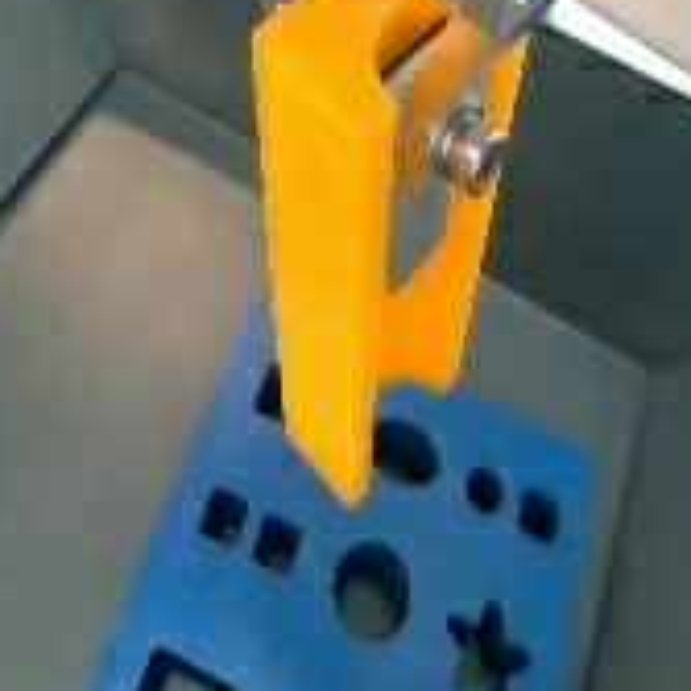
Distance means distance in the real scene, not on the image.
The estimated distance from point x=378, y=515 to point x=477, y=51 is two hundred eighty-four millimetres.
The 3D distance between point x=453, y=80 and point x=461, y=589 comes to two hundred eighty-four millimetres.
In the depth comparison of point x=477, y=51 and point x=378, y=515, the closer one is point x=477, y=51.
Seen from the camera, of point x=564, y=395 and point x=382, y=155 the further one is point x=564, y=395.
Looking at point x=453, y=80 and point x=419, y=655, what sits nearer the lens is point x=453, y=80.
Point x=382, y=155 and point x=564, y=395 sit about three hundred ninety-four millimetres from each other.
